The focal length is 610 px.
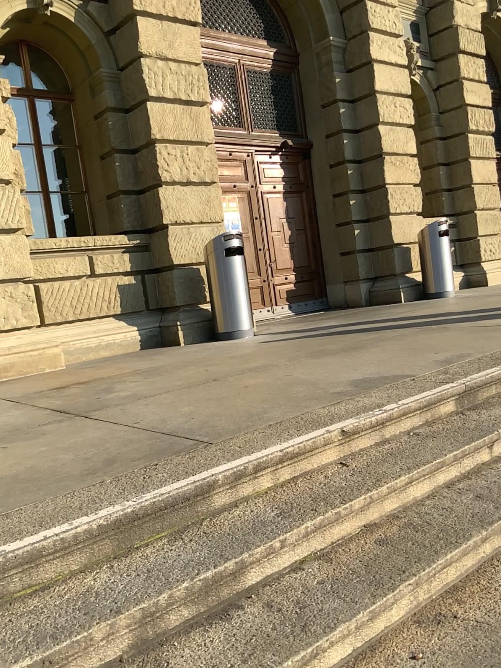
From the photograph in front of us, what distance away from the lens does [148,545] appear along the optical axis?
75.9 inches

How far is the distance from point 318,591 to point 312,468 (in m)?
0.66

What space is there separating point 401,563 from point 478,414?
128 centimetres

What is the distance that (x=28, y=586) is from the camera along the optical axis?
67.4 inches

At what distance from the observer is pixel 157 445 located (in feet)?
8.40

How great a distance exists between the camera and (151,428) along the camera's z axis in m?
2.83

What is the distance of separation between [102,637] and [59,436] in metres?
1.33

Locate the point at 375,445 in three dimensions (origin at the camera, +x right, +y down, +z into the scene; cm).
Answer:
(54, 49, 265)

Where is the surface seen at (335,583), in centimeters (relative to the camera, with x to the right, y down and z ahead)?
(26, 75, 185)

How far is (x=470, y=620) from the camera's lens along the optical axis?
1.81 m

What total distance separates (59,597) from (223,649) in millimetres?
464

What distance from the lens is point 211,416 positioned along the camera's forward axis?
9.71ft

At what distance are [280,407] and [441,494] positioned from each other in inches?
35.4

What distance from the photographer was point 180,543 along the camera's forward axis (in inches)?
75.8

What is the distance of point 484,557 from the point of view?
2.12 metres

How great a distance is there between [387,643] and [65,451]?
1.48 m

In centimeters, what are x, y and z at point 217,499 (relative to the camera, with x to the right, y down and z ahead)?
(-12, 59, 219)

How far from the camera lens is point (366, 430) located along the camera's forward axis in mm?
2737
